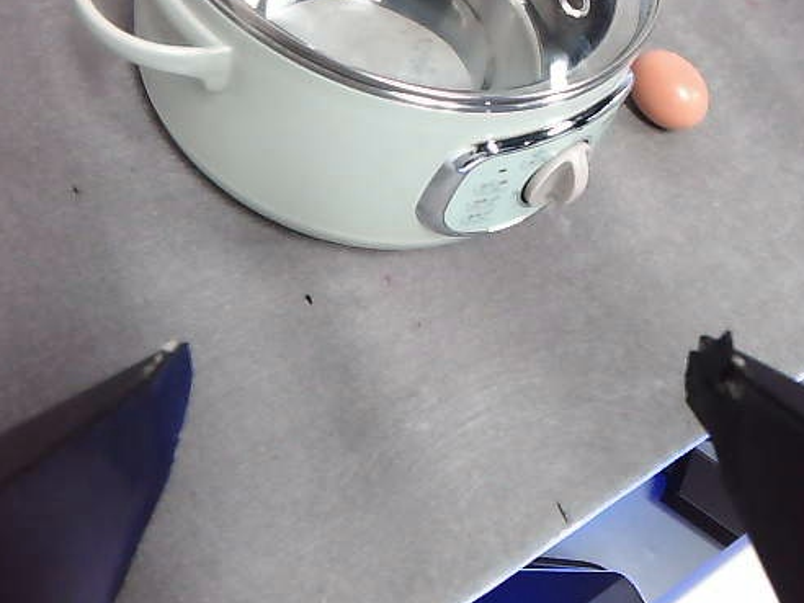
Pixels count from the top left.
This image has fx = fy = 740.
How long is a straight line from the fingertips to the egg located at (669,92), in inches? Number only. 15.9
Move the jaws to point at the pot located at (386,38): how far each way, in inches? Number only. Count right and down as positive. (-1.4, -0.5)
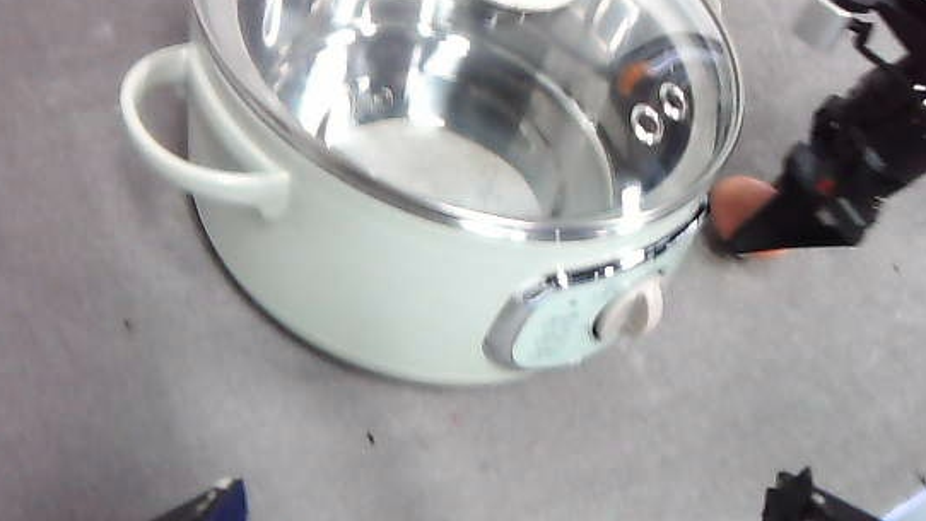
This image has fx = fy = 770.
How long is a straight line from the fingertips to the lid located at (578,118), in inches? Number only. 14.0
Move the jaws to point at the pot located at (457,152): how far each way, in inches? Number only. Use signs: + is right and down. (-1.3, -0.7)
